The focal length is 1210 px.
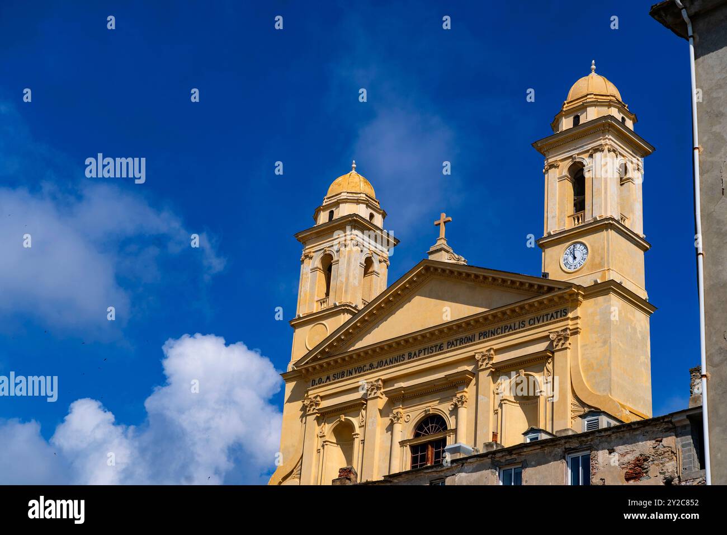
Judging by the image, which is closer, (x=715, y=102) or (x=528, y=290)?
(x=715, y=102)

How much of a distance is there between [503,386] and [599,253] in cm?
578

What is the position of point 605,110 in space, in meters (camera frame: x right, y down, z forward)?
(9.28, -6.00, 46.38)

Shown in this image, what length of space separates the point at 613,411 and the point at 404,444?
8.96 metres

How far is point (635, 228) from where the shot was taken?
44625 millimetres

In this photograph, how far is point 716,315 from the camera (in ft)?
64.4

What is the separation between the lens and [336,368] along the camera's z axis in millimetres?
48438

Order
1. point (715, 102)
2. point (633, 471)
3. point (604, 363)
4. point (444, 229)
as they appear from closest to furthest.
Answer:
point (715, 102), point (633, 471), point (604, 363), point (444, 229)

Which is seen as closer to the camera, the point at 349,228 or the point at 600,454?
the point at 600,454

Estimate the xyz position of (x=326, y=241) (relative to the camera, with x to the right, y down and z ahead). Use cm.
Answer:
(-164, -114, 5328)

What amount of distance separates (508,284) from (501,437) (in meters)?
5.73

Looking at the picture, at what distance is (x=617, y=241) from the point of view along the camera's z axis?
43094 mm

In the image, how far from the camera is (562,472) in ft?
90.5

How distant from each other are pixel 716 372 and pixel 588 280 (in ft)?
76.4

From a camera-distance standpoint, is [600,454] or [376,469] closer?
[600,454]

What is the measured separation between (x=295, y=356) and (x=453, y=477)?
22154 millimetres

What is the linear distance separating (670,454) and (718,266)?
6.94m

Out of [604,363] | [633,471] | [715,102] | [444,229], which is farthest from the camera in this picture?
[444,229]

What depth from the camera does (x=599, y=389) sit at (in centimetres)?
4006

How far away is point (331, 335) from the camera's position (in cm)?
4831

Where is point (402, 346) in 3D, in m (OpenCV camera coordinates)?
(1.48, 3.02, 46.28)

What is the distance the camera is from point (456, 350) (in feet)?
147
